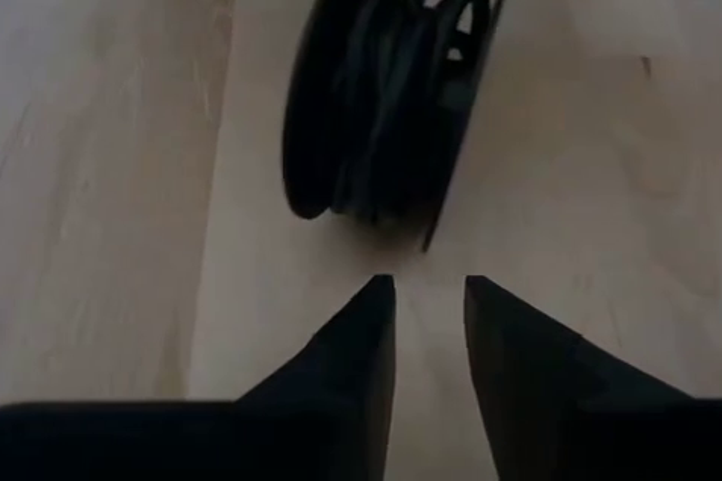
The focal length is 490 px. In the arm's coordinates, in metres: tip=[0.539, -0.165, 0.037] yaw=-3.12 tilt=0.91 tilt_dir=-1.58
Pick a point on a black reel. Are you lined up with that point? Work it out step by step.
Black reel: at (388, 70)
Going straight down, the gripper lands at: (418, 332)
Offset right in the image ~ -0.010 m
Offset up in the image ~ 0.033 m
Image right, in the arm's axes = (cos(yaw), sin(yaw)) = (cos(-3.12), sin(-3.12)) = (-1.000, -0.022)
Image up, in the arm's axes = (-sin(yaw), cos(yaw)) = (0.022, -1.000)
Move = offset right * image right + offset up * image up = -0.010 * (-1.000, -0.022) + 0.033 * (0.022, -1.000) = (0.011, -0.033) m
Target = tip + move = (0.539, -0.165) + (0.011, -0.033) = (0.550, -0.198) m
Distance to move = sqrt(0.011**2 + (-0.033)**2) = 0.035 m
Lined up (within 0.02 m)? 0.035 >= 0.02, so no
